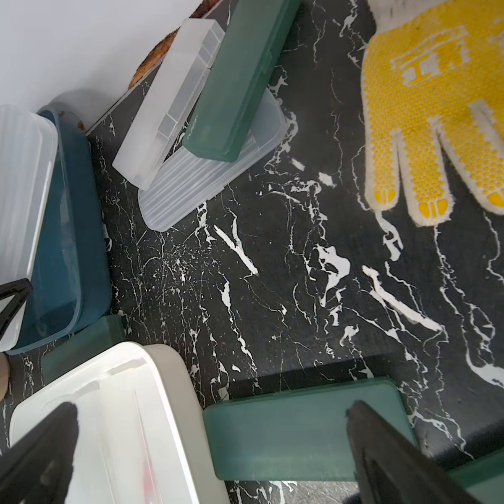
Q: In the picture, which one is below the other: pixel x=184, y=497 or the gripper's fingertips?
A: In the picture, pixel x=184, y=497 is below the gripper's fingertips.
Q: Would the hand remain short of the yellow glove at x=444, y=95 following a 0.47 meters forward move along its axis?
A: no
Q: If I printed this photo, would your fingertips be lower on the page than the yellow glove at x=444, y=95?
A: Yes.
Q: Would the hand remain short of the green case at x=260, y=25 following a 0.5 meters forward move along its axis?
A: no
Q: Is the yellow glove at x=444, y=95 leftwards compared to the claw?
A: no
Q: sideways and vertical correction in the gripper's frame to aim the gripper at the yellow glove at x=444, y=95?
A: The gripper should go 0.193 meters right and 0.094 meters up.
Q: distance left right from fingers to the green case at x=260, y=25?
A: It comes to 0.046 meters right.
